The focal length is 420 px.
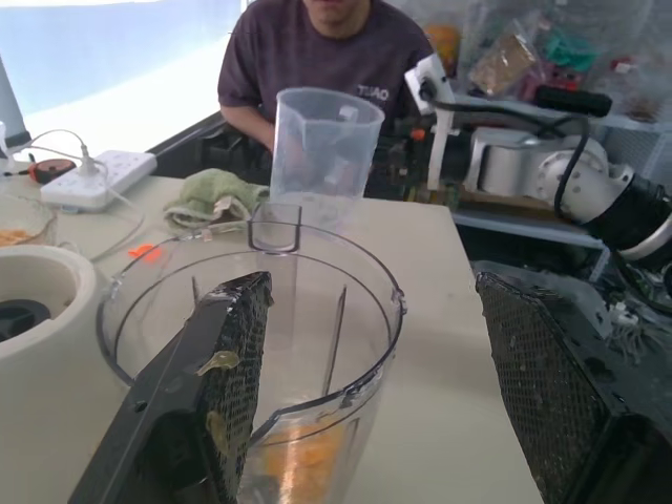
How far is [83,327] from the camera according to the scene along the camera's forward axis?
0.205 m

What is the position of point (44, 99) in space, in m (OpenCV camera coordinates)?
(-0.679, -0.357, 0.934)

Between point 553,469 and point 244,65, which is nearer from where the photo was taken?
point 553,469

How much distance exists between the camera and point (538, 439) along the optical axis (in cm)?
7.4

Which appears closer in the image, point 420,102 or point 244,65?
point 420,102

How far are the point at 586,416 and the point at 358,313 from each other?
16.7 cm

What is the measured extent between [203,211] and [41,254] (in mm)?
335

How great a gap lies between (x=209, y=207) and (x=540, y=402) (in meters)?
0.554

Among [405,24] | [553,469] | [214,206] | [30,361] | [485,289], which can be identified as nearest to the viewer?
[553,469]

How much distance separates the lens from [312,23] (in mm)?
926

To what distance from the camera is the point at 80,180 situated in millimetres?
607

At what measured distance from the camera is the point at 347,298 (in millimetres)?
231

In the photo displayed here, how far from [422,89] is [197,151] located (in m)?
0.830

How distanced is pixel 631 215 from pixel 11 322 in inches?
17.74

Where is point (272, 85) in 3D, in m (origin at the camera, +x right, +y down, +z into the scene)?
(-0.165, -0.416, 1.013)

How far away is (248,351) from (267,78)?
1.044 meters

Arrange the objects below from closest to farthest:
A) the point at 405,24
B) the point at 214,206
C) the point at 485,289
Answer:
1. the point at 485,289
2. the point at 214,206
3. the point at 405,24

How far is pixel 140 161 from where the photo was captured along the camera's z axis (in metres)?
0.693

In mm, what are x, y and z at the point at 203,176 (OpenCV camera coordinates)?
(-200, -113, 606)

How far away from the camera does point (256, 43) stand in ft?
3.187

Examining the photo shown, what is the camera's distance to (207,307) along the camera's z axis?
77 millimetres

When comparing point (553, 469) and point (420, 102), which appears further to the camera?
point (420, 102)

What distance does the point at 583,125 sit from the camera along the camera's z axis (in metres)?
0.364
